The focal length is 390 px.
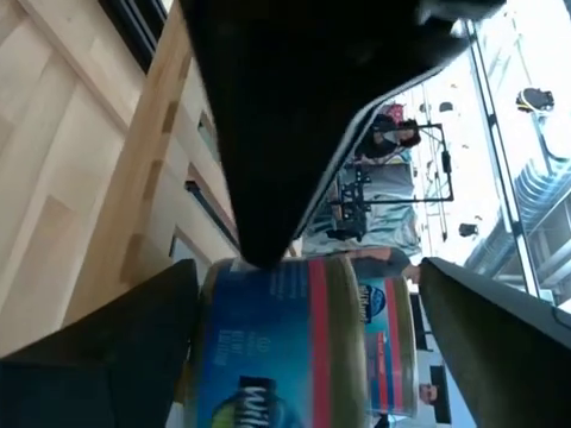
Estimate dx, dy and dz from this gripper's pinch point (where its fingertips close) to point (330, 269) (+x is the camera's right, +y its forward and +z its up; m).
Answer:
(0.008, 0.008, 0.002)

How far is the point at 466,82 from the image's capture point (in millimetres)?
3710

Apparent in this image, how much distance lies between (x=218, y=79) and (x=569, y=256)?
3996 millimetres

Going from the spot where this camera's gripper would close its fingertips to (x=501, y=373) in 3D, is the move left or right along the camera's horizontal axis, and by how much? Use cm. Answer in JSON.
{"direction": "right", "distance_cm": 3.6}

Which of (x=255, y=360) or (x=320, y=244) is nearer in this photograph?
(x=255, y=360)

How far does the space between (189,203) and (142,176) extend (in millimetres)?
24

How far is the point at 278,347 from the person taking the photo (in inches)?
4.03

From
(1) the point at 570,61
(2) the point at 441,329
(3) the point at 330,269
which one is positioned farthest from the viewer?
(1) the point at 570,61

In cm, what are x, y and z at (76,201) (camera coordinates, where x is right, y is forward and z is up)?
(-17.1, 30.7, 1.0)

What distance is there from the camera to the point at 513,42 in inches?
136.27

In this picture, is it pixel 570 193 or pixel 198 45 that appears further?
pixel 570 193

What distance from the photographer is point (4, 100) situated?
9.63 inches

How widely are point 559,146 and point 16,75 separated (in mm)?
3604

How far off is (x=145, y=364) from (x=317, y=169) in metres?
0.059

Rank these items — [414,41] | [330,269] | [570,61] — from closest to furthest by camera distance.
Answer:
[414,41] → [330,269] → [570,61]

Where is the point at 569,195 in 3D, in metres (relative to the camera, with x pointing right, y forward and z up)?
(2.350, 3.274, 0.153)

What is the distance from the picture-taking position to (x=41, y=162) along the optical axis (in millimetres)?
274

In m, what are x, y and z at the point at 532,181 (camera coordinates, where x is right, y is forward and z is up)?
(2.053, 3.280, 0.273)

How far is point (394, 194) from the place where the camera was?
12.062 feet

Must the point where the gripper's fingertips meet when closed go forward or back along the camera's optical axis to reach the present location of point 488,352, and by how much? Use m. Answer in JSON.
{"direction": "back", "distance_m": 0.032}

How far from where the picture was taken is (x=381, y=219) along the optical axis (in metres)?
3.787

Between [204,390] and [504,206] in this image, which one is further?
[504,206]

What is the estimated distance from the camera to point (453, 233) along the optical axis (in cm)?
372.9

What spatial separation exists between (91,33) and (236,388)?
1.120 feet

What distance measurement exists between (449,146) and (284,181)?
13.074 feet

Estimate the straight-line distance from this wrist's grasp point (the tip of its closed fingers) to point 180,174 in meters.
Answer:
0.061

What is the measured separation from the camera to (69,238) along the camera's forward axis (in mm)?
300
